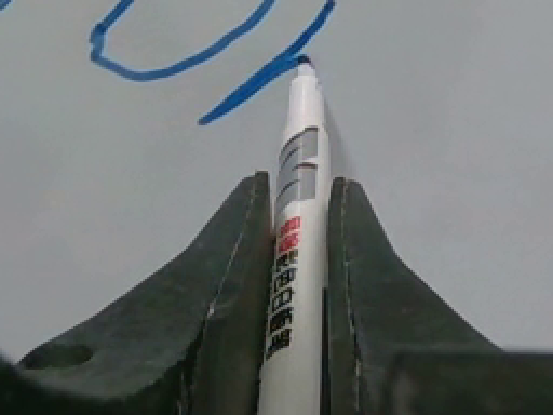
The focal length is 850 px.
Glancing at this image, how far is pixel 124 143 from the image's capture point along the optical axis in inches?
8.53

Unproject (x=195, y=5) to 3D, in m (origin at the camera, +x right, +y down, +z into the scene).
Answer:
(-0.019, -0.049, 0.202)

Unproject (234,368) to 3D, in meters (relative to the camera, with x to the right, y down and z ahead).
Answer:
(-0.004, 0.017, 0.097)

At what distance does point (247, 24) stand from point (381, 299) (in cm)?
12.0

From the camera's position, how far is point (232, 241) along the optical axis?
119mm

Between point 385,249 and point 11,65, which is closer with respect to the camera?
point 385,249

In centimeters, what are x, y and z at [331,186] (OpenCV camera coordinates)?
(1.0, -0.4, 15.5)

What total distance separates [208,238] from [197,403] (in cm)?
4.6

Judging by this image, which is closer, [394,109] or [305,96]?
[305,96]

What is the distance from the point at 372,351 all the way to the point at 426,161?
0.134 m

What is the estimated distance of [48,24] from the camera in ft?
0.680

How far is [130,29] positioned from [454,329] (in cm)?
14.1

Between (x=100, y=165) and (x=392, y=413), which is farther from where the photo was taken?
(x=100, y=165)

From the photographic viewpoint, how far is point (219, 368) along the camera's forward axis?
86mm

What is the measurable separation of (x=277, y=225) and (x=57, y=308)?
0.110 m

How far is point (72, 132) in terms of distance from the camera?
217 mm

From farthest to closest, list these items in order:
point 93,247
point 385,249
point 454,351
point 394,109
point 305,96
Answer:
point 93,247
point 394,109
point 305,96
point 385,249
point 454,351

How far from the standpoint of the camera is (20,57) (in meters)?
0.211

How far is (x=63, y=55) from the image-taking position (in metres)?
0.210

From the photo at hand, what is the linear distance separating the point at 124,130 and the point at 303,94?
55 millimetres

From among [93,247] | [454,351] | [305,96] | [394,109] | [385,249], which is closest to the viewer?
[454,351]

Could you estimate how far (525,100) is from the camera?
202mm

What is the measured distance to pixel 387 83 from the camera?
0.670 feet
